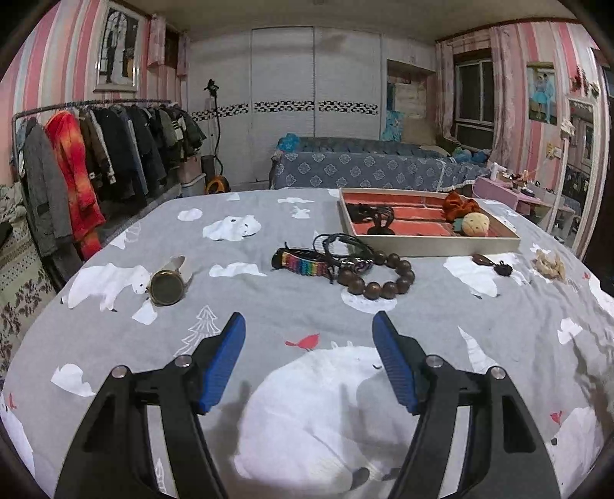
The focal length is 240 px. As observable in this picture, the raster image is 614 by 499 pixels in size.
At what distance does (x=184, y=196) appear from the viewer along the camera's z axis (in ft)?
8.235

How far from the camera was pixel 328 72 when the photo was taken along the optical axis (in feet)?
8.918

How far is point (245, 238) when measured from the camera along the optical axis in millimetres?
377

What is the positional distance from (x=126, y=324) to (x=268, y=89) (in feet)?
11.830

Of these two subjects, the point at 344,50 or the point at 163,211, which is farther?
the point at 344,50

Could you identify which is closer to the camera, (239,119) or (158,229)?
(158,229)

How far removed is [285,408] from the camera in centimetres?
14.6

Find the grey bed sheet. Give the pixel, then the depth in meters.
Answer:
(307, 307), 0.243 meters

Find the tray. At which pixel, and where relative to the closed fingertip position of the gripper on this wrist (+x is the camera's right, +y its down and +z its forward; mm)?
(434,246), offset (188, -43, 184)

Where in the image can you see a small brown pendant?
(489, 263)

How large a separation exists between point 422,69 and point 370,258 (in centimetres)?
413.8

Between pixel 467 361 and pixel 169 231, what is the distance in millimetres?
502

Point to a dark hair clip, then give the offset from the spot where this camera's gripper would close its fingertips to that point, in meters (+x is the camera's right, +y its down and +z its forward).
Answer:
(378, 223), offset (0.121, -0.083, 0.255)

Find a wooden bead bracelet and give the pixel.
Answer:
(378, 275)

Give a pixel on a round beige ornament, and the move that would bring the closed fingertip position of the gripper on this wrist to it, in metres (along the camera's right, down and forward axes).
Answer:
(476, 225), offset (0.307, -0.083, 0.216)

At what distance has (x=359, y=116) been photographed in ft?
10.165

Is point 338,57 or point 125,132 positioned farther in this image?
point 338,57

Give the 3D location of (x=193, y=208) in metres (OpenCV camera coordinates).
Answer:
(-0.267, -0.103, 0.504)

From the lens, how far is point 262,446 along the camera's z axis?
118 mm

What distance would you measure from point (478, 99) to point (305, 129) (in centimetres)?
264.8

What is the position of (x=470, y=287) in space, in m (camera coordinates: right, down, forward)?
(0.216, 0.047, 0.257)

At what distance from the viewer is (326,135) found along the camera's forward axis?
323.1 centimetres

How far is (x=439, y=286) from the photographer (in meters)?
0.264
